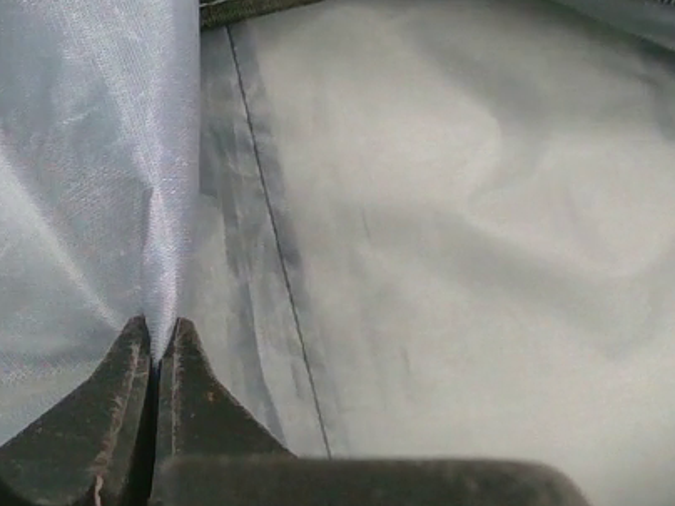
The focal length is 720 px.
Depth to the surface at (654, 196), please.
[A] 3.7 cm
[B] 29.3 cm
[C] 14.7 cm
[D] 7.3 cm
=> B
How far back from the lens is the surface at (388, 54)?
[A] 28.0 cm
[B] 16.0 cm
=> A
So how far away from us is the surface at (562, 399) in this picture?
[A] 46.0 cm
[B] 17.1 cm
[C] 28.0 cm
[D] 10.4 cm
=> C
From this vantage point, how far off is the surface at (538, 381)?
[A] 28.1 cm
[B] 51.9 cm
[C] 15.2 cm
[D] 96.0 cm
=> A
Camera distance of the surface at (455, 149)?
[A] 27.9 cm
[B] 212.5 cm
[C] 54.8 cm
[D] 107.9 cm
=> A
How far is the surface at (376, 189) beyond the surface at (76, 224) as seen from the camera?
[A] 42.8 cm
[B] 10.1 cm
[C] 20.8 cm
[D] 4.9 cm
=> B
